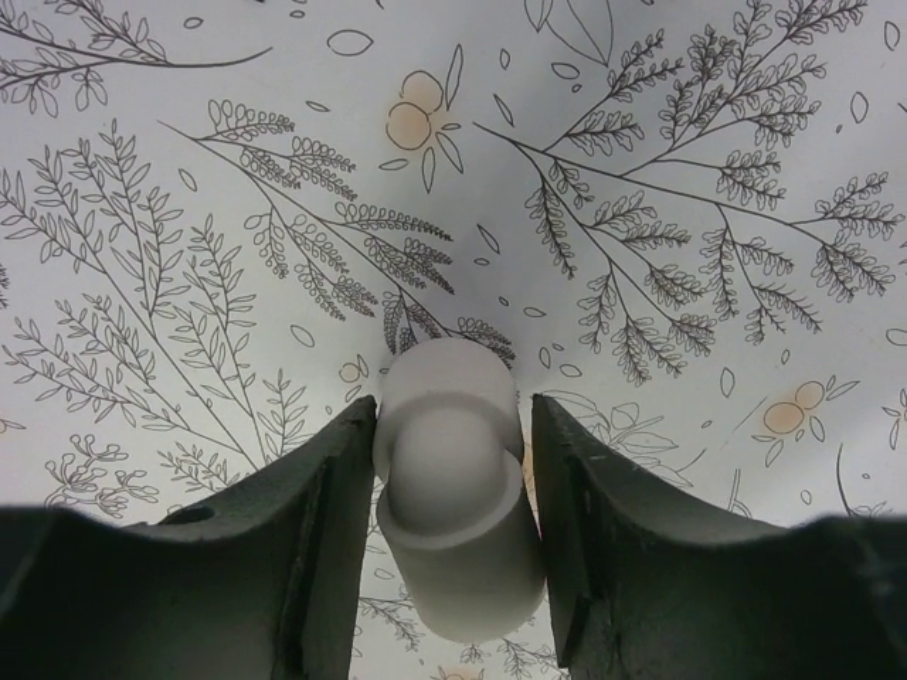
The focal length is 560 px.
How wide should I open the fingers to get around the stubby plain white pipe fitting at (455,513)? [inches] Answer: Approximately 1.3 in
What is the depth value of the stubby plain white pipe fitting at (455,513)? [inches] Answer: Approximately 4.4 in
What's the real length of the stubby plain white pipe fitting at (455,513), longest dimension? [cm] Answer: Approximately 7.2 cm
